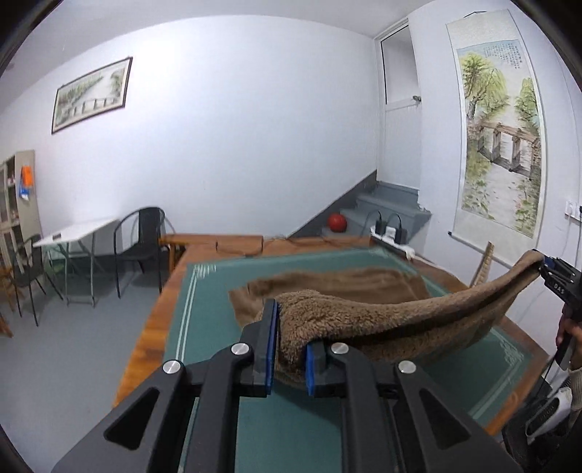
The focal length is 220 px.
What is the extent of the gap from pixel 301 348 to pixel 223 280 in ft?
1.933

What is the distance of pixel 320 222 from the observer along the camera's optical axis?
2417 millimetres

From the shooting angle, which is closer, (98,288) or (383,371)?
(383,371)

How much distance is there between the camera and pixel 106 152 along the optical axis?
1.595m

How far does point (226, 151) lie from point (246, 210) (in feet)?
2.055

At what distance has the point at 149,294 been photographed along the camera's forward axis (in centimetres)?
175.6

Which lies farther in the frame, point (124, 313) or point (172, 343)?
point (124, 313)

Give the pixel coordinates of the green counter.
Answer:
(203, 327)

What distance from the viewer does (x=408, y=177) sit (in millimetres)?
1890

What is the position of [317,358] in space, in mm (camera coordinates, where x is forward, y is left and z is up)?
(74, -11, -41)

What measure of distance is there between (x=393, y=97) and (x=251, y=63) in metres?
1.609

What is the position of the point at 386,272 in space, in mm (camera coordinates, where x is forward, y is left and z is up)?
(620, -299, -73)

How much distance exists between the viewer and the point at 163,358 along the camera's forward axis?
0.345 meters

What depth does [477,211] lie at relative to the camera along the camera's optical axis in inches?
44.35

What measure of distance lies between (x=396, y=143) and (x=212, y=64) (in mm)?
2086

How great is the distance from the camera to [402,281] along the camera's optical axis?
1.810ft

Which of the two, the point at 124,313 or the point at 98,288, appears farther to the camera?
the point at 98,288

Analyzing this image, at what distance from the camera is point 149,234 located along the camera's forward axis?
1.871 metres
